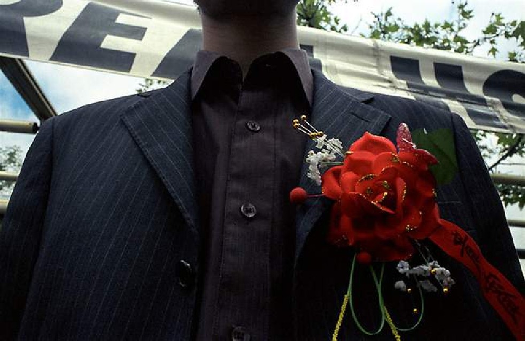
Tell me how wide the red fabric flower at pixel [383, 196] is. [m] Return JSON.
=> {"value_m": 0.110}
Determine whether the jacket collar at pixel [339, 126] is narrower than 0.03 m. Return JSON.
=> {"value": false}
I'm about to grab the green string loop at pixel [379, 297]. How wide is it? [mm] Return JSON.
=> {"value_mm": 31}
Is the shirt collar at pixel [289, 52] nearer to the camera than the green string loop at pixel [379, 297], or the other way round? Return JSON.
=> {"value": "green string loop"}
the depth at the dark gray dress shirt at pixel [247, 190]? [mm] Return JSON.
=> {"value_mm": 866}
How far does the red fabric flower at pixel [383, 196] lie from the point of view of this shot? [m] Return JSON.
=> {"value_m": 0.798}
